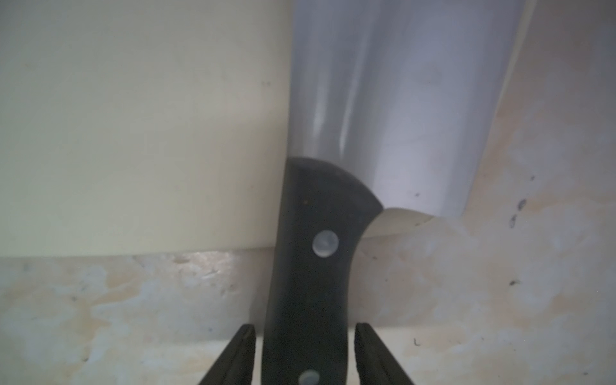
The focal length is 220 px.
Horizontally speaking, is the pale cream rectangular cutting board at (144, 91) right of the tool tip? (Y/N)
N

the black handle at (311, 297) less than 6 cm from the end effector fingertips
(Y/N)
Y

